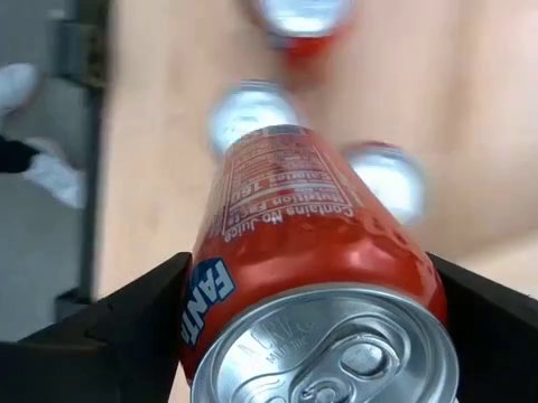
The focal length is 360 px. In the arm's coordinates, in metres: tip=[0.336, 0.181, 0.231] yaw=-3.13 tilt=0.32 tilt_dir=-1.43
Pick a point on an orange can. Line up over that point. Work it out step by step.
Orange can: at (313, 315)
Going straight down, the gripper lands at: (308, 265)
Offset right in the picture ≈ -0.001 m
Offset up in the picture ≈ -0.001 m
Picture right, in the arm's axes = (cos(yaw), sin(yaw)) = (cos(-3.13), sin(-3.13)) = (-1.000, -0.012)
Picture up, in the arm's axes = (-sin(yaw), cos(yaw)) = (0.012, -1.000)
Move = offset right × picture right + offset up × picture up = -0.001 × (-1.000, -0.012) + (-0.001) × (0.012, -1.000) = (0.001, 0.001) m
Target = tip + move = (0.336, 0.181) + (0.001, 0.001) = (0.337, 0.182) m
Length of the move = √(0.001² + 0.001²) = 0.001 m
Lined up already (within 0.02 m)? 0.001 < 0.02, so yes
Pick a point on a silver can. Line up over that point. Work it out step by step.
Silver can: at (340, 341)
Going straight down, the gripper lands at: (308, 265)
Offset right in the picture ≈ 0.004 m
Offset up in the picture ≈ -0.007 m
Picture right, in the arm's axes = (cos(yaw), sin(yaw)) = (cos(-3.13), sin(-3.13)) = (-1.000, -0.012)
Picture up, in the arm's axes = (-sin(yaw), cos(yaw)) = (0.012, -1.000)
Move = offset right × picture right + offset up × picture up = 0.004 × (-1.000, -0.012) + (-0.007) × (0.012, -1.000) = (-0.004, 0.007) m
Target = tip + move = (0.336, 0.181) + (-0.004, 0.007) = (0.332, 0.188) m
Length of the move = √((-0.004)² + 0.007²) = 0.008 m
Lined up already (within 0.02 m)? 0.008 < 0.02, so yes
